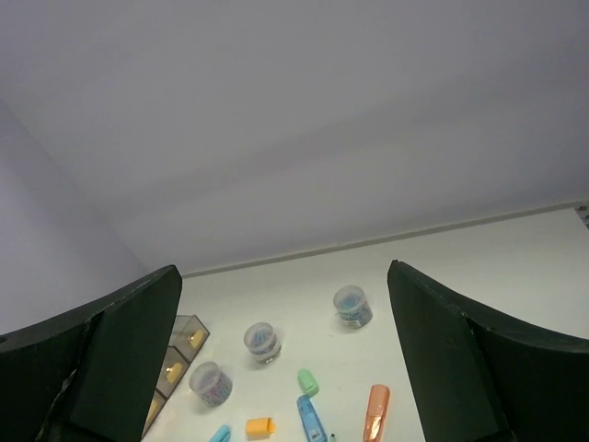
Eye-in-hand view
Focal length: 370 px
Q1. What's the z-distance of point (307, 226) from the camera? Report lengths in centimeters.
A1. 89.6 cm.

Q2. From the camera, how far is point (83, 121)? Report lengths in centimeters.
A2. Roughly 85.1 cm from the viewpoint.

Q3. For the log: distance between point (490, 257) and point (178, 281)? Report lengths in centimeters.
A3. approx 65.1 cm

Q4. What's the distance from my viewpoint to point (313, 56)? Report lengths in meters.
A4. Its depth is about 0.653 m.

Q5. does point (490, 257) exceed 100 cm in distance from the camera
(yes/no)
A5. No

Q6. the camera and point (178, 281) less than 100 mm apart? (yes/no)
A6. No

